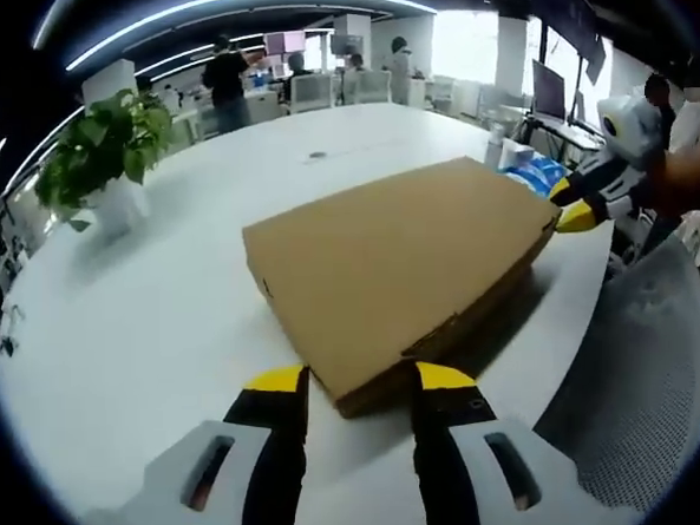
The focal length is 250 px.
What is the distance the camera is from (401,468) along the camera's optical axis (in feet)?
0.439

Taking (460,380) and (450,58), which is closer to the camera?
(460,380)

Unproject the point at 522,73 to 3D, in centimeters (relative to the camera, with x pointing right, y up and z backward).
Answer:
(309.4, 343.3, -268.9)

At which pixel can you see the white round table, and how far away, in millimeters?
(151, 317), 234 millimeters

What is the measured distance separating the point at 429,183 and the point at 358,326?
167mm

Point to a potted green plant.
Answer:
(98, 158)

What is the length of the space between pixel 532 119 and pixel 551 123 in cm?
9.3

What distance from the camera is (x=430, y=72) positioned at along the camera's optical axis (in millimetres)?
3974

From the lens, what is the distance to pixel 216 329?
22.7 centimetres

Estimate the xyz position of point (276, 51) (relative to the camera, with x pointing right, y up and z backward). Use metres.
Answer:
(-0.973, 2.663, -2.208)

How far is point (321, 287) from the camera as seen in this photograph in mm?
143

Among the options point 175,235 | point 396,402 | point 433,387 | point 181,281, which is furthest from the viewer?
point 175,235

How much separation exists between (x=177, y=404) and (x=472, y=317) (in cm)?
26.6

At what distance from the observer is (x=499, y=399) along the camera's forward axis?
0.531 ft

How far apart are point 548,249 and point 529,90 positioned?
4917mm

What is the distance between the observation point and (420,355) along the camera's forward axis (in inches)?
4.98

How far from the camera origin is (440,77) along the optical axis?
355.4cm

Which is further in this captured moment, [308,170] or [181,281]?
[308,170]

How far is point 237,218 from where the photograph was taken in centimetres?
37.0
